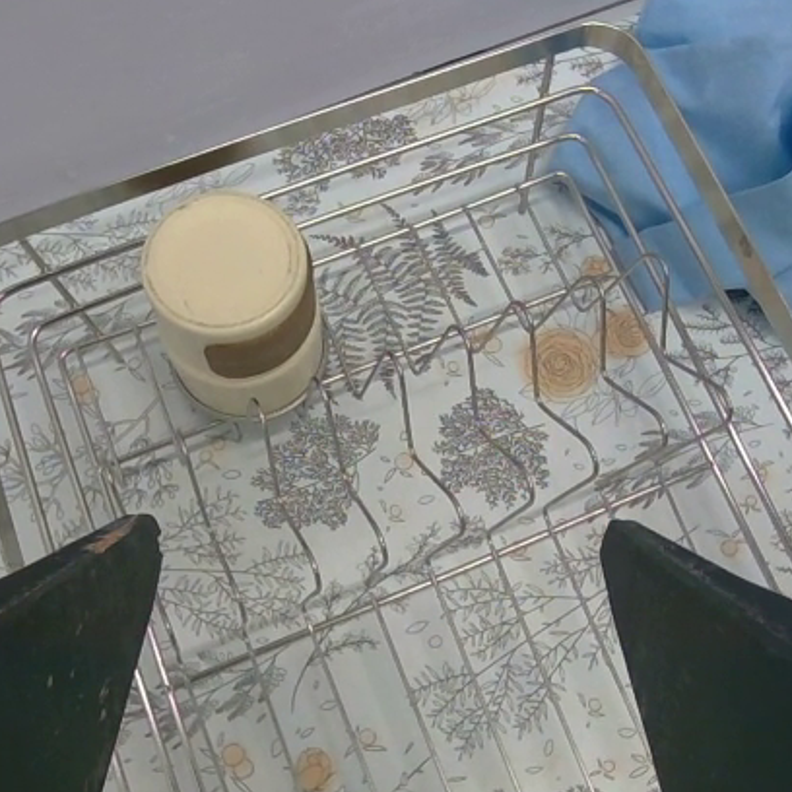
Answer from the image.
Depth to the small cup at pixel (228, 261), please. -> 11.5 inches.
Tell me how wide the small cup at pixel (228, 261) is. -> 2.5 inches.
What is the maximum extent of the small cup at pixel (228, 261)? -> 3.9 inches.
